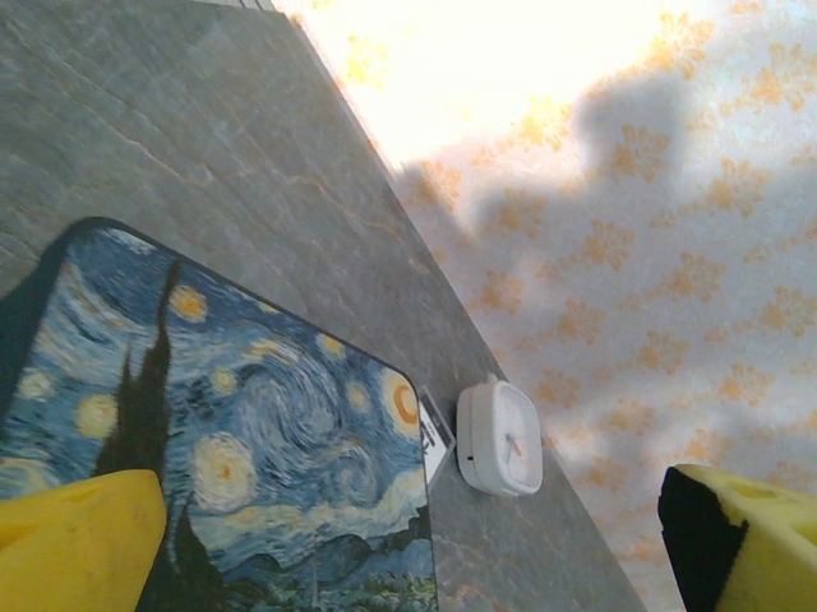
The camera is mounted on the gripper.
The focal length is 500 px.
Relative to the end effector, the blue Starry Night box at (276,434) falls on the left.
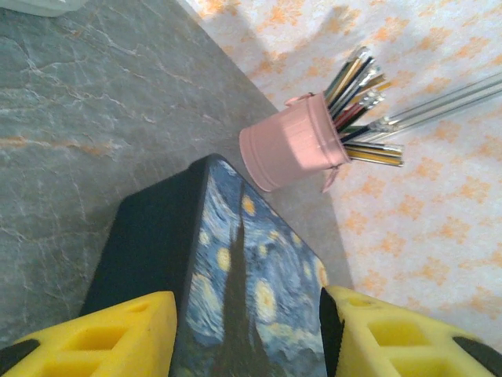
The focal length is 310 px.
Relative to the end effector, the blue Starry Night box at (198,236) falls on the left.
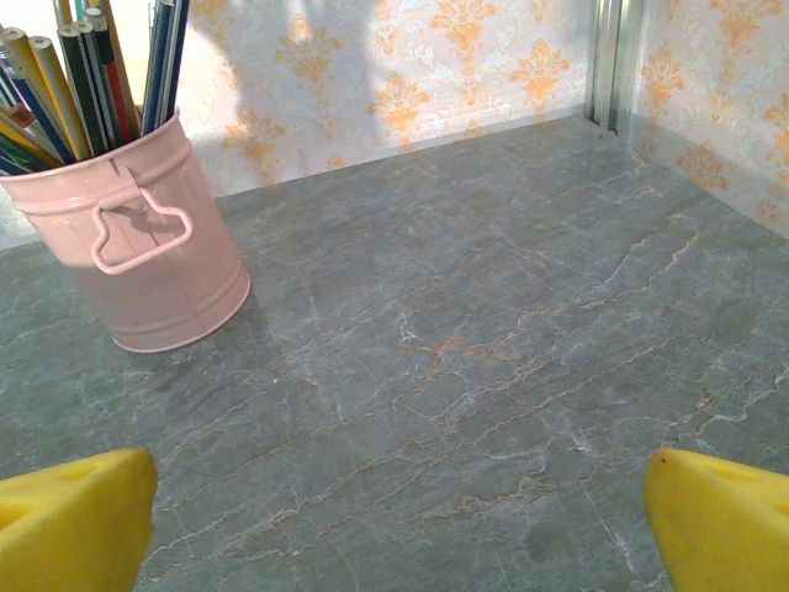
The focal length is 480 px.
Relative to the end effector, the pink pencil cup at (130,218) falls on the left.
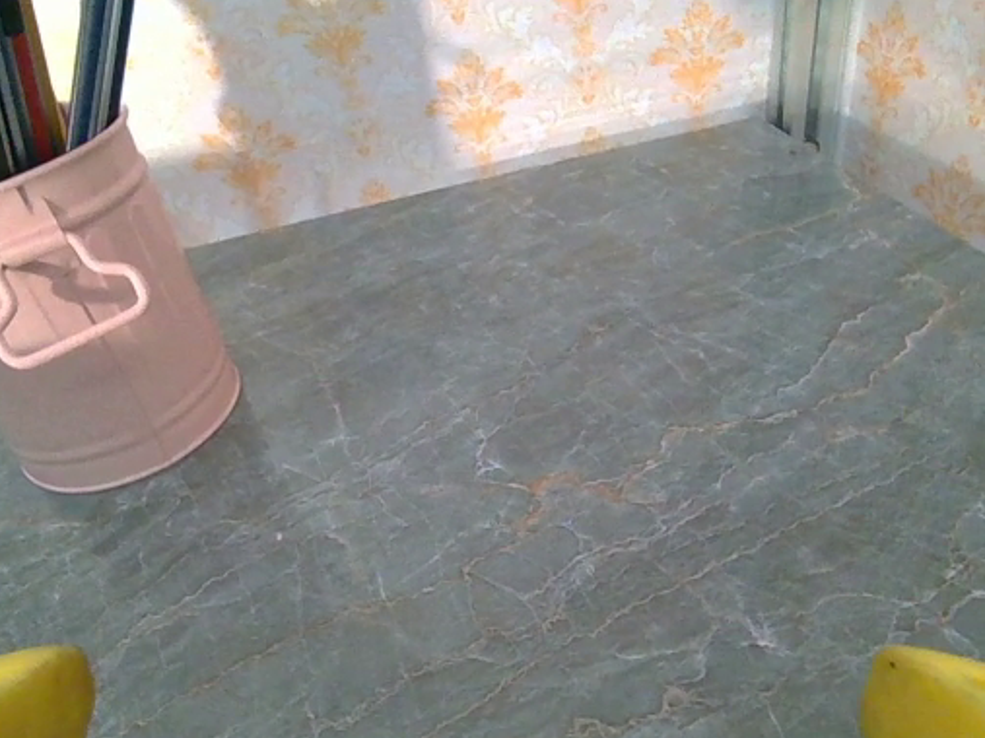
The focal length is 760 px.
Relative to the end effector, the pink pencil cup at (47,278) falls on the left.
